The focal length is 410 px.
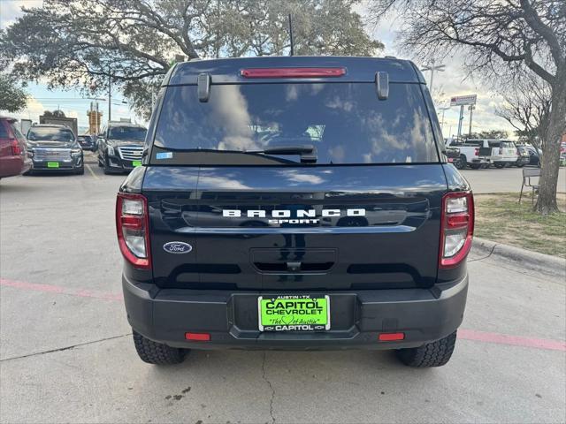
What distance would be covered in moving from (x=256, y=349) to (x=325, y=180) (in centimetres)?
100

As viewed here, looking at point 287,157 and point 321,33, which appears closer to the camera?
point 287,157

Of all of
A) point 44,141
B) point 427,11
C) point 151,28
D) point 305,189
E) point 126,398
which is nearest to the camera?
point 305,189

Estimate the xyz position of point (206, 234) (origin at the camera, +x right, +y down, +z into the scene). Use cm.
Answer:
(-41, 12, 218)

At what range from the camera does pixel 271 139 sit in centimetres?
231

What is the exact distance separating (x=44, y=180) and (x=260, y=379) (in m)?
14.0

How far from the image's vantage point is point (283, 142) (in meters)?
2.30

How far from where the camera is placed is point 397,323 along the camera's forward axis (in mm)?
2170

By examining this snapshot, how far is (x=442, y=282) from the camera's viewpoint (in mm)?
2287

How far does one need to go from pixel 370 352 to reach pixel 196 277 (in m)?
1.61

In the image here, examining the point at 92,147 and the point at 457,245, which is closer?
the point at 457,245

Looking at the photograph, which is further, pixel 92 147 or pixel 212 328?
pixel 92 147

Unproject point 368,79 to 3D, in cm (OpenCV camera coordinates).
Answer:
(50, -78, 241)

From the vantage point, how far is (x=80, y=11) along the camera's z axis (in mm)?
19266

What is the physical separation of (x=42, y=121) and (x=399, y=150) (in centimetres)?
3833

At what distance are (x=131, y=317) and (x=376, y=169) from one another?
5.30 ft

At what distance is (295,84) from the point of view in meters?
2.41

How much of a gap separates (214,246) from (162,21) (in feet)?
68.5

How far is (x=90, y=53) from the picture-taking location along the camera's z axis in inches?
818

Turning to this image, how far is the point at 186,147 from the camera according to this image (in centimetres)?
231

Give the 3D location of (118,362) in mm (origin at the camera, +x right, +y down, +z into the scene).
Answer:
(-1201, 1098, 2982)

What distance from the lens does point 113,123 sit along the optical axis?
16750mm

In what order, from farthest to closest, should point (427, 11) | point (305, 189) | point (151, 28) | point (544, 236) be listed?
point (151, 28) → point (427, 11) → point (544, 236) → point (305, 189)
